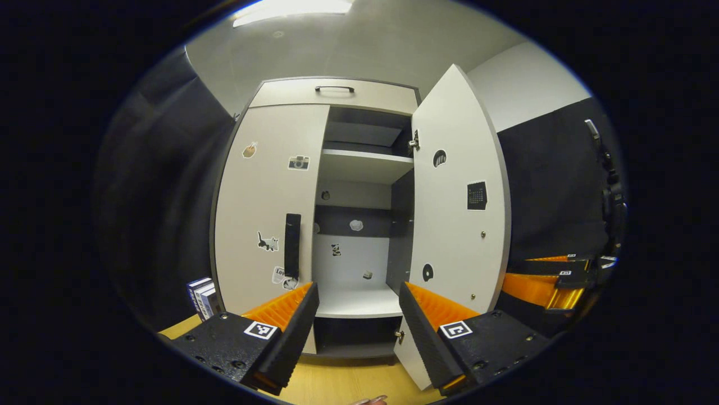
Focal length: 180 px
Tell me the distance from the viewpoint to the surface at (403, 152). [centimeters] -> 55.3 cm.
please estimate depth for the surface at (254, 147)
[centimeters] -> 37.5 cm.
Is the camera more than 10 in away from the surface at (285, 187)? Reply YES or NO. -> YES.
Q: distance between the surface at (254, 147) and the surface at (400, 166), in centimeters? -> 39.8 cm.
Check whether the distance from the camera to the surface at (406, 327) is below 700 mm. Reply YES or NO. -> YES.
